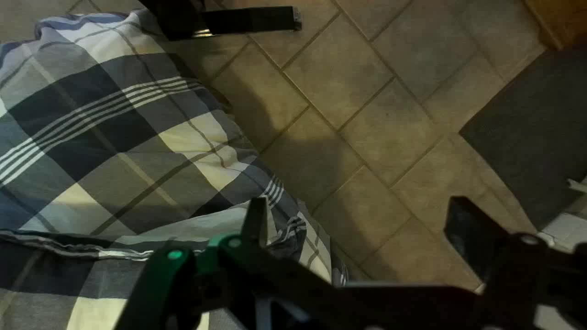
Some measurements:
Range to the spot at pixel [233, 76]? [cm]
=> The spot at pixel [233, 76] sits 125.7cm from the camera.
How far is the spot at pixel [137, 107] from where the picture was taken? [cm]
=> Looking through the camera, the spot at pixel [137, 107] is about 60.8cm away.
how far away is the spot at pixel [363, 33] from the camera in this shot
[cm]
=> The distance from the camera to the spot at pixel [363, 33] is 126.0cm.
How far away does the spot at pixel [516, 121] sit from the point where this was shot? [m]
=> From where the picture was taken, the spot at pixel [516, 121] is about 1.383m away.
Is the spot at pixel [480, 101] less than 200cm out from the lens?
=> Yep
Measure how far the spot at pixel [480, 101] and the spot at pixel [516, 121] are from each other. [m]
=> Between the spot at pixel [480, 101] and the spot at pixel [516, 121], the distance is 0.182m.
